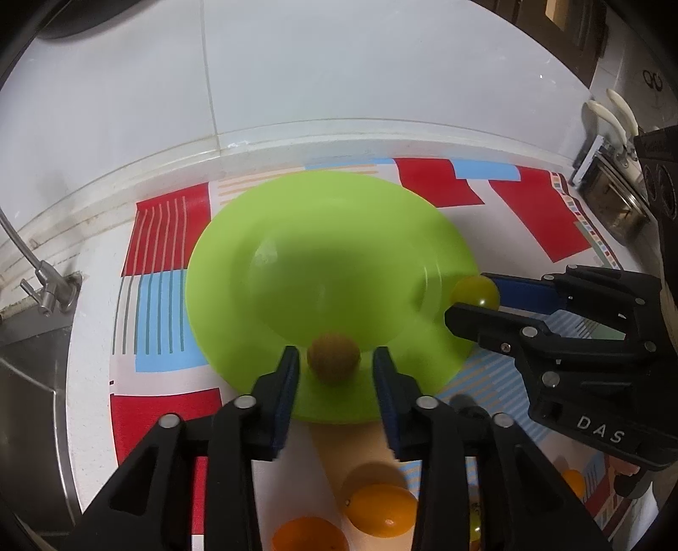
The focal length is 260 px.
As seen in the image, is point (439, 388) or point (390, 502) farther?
point (439, 388)

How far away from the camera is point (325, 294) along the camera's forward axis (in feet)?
0.583

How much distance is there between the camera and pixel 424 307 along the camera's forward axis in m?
0.175

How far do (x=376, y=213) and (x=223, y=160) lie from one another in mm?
159

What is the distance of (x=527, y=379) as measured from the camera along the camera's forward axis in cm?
7.2

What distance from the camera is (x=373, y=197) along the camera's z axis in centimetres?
22.5

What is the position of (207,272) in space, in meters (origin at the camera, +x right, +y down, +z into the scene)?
(-0.089, -0.010, 0.166)

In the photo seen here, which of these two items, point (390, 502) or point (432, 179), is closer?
point (390, 502)

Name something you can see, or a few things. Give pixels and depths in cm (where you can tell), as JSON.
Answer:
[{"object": "mat", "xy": [170, 237], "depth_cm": 19.2}, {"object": "utensil rack", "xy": [610, 191]}, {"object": "lime-green plate", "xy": [297, 237], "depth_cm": 20.1}, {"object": "brown kiwi", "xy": [334, 358], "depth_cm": 11.2}]

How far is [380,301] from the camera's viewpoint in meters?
0.177

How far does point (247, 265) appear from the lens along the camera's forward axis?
18.3cm

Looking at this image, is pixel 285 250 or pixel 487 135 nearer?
pixel 285 250

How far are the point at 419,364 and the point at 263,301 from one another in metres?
0.107

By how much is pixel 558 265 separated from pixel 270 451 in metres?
0.336

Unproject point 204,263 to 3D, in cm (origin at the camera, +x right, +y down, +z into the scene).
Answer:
(-9.4, -1.7, 16.9)

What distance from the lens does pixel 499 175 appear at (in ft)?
0.999

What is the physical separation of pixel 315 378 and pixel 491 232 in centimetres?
23.4

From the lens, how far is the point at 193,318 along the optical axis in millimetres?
143
